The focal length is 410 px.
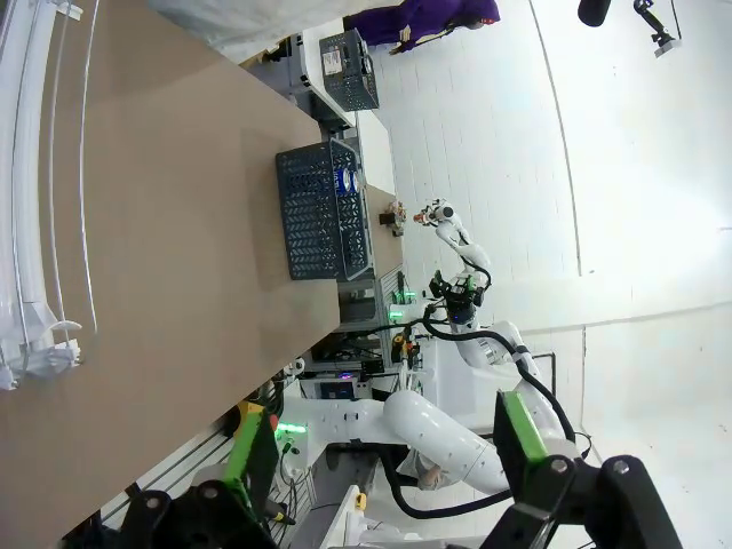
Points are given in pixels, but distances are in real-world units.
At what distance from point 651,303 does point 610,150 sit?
1.721m

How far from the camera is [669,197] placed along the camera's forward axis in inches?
141.79

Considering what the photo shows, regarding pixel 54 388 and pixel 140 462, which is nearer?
pixel 54 388

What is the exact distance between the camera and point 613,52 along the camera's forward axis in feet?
11.364

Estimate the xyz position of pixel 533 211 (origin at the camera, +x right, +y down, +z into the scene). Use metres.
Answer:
(1.646, -0.878, 4.003)

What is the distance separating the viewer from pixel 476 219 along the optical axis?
415.3 cm

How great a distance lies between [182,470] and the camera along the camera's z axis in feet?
2.115

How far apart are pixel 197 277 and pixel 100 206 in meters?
0.198

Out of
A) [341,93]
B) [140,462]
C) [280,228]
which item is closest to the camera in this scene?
[140,462]

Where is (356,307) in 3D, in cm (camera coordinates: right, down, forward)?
(-13.3, 8.2, 301.7)

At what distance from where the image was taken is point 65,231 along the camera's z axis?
32.3 cm

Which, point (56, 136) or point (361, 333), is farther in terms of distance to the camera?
point (361, 333)

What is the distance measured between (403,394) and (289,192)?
0.515m

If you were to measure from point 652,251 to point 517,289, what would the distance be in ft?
5.275

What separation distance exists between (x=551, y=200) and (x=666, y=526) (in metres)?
4.377

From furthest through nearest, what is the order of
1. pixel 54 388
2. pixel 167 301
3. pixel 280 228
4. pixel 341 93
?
pixel 341 93 → pixel 280 228 → pixel 167 301 → pixel 54 388

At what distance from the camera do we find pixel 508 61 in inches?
148.04

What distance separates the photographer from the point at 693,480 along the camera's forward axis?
2.777m

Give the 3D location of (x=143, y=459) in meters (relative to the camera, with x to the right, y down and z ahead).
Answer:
(-0.267, 0.189, 0.401)

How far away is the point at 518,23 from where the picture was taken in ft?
11.986

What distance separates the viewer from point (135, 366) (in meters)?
0.414

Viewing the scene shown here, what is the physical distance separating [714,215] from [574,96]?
2092 mm

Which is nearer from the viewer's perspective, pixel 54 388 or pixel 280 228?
pixel 54 388
